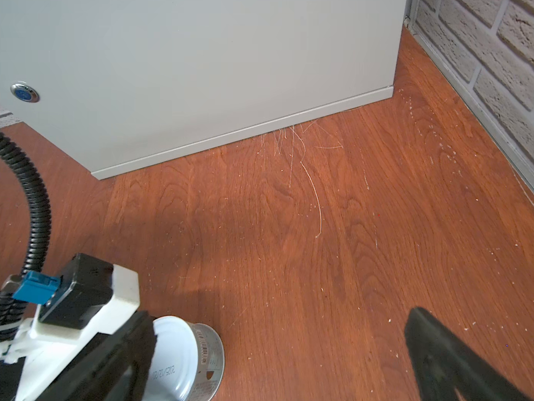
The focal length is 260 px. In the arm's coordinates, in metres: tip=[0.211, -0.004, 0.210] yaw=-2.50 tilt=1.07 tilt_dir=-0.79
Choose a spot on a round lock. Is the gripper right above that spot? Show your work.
Round lock: at (20, 90)
Spot straight below the gripper: (325, 346)
Error right in the image ≈ -0.335 m
Error up in the image ≈ 0.254 m
Image right, in the arm's axes = (cos(yaw), sin(yaw)) = (cos(-2.50), sin(-2.50)) = (-0.801, -0.598)
Image up, in the arm's axes = (-sin(yaw), cos(yaw)) = (0.598, -0.801)
Move = error right × image right + error up × image up = -0.335 × (-0.801, -0.598) + 0.254 × (0.598, -0.801) = (0.420, -0.003) m
Goal = tip + move = (0.211, -0.004) + (0.420, -0.003) = (0.631, -0.007) m
Length of the move = √(0.420² + (-0.003)²) = 0.420 m
Lined up (within 0.02 m)? 0.420 ≥ 0.02, so no
